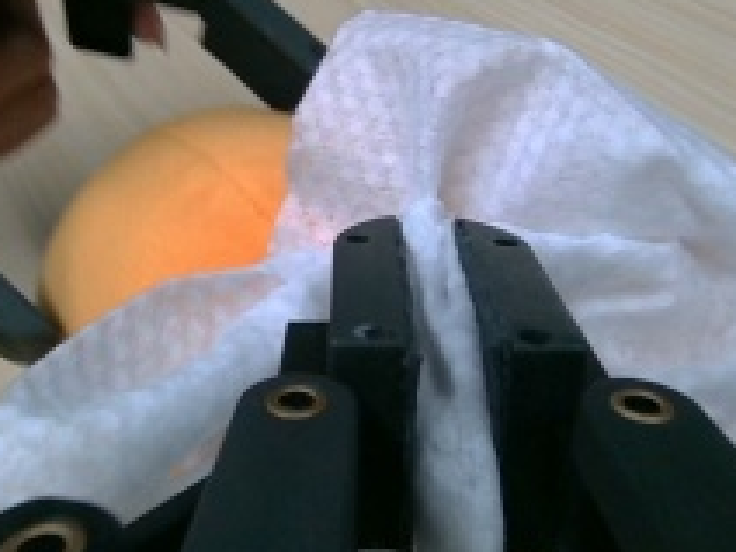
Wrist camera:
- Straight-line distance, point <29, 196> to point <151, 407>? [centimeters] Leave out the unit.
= 24.6
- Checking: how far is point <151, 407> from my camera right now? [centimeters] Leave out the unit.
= 9.8
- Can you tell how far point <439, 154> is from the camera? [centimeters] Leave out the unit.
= 11.9
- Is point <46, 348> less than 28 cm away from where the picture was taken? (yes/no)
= Yes
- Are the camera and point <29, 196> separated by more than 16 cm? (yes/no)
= Yes
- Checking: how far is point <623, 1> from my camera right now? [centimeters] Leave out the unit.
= 32.4
